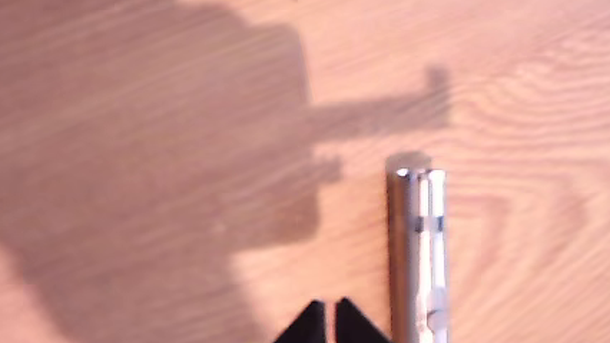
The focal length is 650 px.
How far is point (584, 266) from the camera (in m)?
0.244
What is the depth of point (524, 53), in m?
0.229
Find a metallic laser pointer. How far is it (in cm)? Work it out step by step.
Pixel: (420, 302)
Edge pixels: (391, 279), (447, 277)
Apparent size = √((447 - 391)² + (279 - 277)²) = 56 px
Actual size ≈ 1.9 cm
Distance = focal length × actual size / apparent size = 650 × 1.9 / 56 = 22.1 cm
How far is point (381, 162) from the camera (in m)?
0.219
